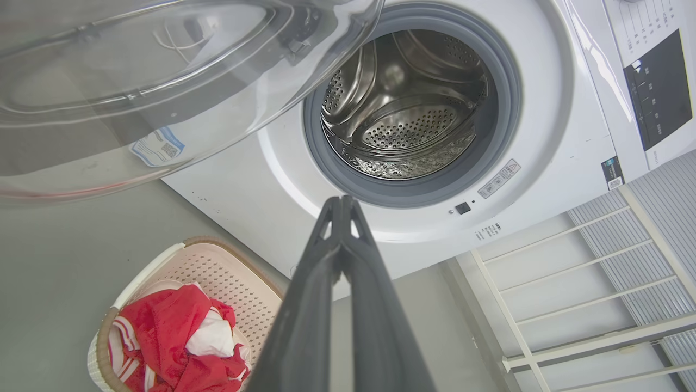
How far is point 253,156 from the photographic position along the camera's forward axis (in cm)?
49.3

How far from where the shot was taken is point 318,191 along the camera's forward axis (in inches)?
21.21

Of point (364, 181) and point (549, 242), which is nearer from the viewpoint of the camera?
point (364, 181)

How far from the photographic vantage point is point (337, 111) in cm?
83.0

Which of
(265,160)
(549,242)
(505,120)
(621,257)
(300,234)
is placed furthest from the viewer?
(549,242)

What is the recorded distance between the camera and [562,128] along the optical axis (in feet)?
1.306

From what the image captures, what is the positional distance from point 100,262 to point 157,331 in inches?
6.91

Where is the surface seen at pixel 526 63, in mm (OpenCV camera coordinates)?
(251, -174, 365)

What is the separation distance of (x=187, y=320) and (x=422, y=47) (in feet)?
2.522

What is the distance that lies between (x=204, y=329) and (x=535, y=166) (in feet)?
1.991

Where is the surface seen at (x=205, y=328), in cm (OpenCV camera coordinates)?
(-22.3, 22.2, 42.1)

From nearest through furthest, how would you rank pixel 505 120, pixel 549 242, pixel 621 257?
pixel 505 120, pixel 621 257, pixel 549 242

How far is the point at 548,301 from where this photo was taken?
1505 millimetres

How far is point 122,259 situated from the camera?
18.36 inches

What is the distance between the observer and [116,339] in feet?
1.271

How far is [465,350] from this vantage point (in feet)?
4.474

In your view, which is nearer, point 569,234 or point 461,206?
point 461,206

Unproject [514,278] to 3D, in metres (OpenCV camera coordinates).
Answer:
(1.041, 0.557, 1.630)

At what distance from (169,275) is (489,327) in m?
1.915

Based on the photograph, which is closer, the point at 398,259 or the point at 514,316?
the point at 398,259

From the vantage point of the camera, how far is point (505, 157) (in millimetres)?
452

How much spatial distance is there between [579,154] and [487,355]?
1573 millimetres

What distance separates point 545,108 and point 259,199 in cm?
52.3
